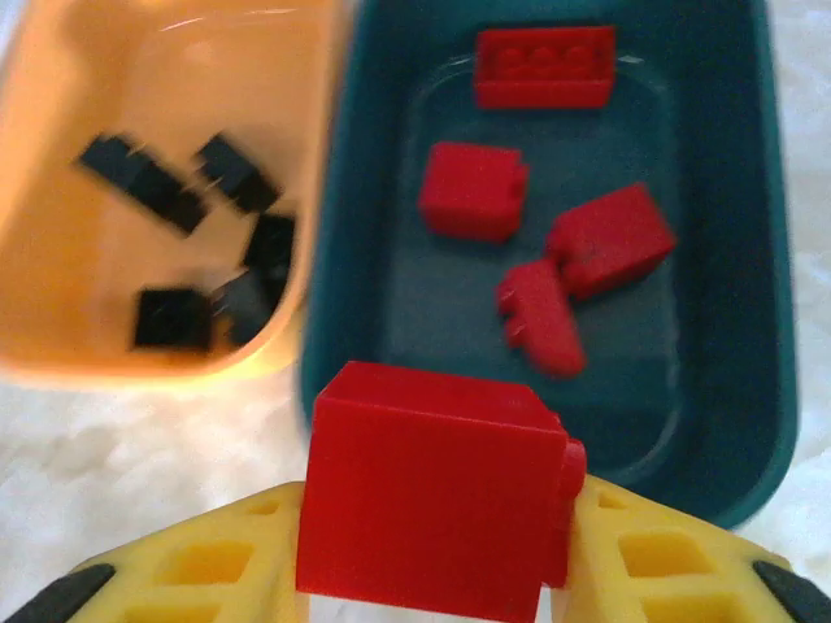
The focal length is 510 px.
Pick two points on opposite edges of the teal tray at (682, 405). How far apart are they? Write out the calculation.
Physical span ≈ 16.2 cm
Edges: (316, 263), (788, 263)
Span in pixels = 788 − 316 = 472 px
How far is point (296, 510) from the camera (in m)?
0.078
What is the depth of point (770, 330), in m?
0.165
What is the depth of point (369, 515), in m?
0.074
